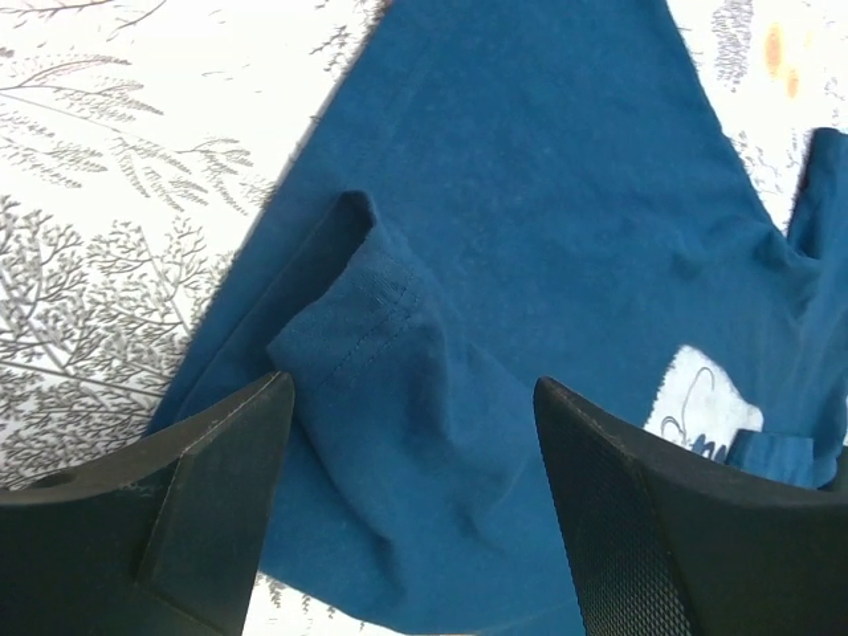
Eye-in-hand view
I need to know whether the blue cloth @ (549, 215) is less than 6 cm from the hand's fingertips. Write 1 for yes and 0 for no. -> 0
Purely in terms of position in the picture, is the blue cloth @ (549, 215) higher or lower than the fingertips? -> higher
